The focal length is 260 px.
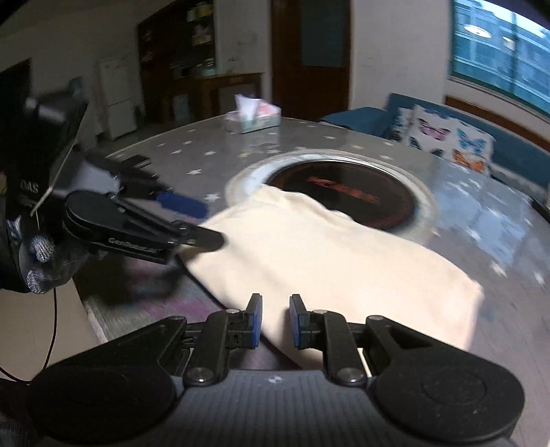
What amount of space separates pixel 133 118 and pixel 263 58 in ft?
9.054

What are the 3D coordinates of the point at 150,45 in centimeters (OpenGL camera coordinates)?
(-225.8, 343.9, -314.6)

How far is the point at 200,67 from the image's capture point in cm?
240.4

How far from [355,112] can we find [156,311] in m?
1.729

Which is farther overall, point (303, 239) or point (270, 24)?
point (270, 24)

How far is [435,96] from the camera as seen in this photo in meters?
1.463

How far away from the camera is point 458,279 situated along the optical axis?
0.596 feet

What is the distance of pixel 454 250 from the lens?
0.833ft

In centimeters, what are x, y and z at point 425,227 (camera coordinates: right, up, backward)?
(19.5, 1.4, -29.4)

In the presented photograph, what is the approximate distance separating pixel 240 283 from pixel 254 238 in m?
0.053

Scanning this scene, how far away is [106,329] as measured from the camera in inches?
7.03

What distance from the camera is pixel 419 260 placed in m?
0.205

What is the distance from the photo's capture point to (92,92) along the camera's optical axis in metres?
2.981

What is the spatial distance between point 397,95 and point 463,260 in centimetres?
188.0

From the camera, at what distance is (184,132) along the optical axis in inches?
26.02

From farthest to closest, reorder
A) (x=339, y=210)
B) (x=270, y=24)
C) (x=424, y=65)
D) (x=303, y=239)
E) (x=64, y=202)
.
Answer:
(x=270, y=24) → (x=424, y=65) → (x=339, y=210) → (x=303, y=239) → (x=64, y=202)

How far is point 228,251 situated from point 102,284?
144 mm

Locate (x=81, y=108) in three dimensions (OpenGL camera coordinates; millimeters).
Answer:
(-160, 106, -141)

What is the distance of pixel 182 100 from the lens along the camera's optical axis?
11.153 feet

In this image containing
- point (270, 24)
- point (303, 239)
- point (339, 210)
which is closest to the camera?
point (303, 239)

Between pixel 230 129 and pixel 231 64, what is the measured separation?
2583 mm

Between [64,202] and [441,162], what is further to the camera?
[441,162]

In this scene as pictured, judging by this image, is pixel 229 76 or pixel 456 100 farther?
pixel 229 76
